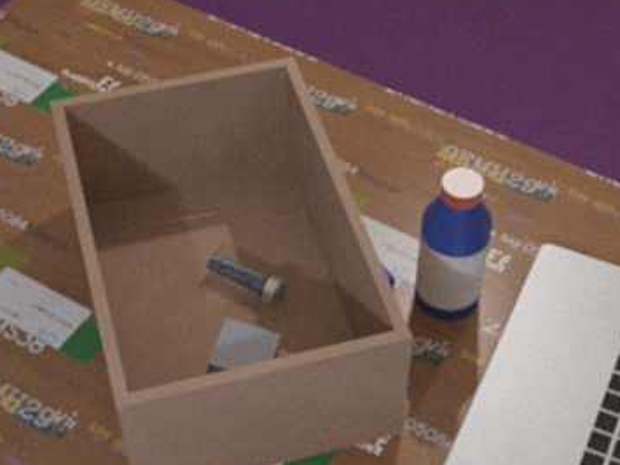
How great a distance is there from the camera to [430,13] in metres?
2.484

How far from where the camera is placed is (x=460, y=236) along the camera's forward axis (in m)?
0.860

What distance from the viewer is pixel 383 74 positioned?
2.353 metres

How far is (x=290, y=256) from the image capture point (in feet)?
3.195

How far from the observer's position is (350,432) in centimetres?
84.0

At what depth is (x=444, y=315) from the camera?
0.926 meters

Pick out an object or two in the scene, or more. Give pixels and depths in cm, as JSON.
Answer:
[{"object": "bottle", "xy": [453, 249], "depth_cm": 86.5}, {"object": "bolt", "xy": [248, 278], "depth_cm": 93.5}]

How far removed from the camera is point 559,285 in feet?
3.085

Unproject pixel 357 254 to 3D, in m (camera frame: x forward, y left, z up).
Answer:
(0.842, -0.034, -0.016)

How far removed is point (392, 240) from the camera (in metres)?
0.989

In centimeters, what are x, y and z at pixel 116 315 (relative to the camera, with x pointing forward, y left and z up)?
(93.2, 15.6, -6.7)
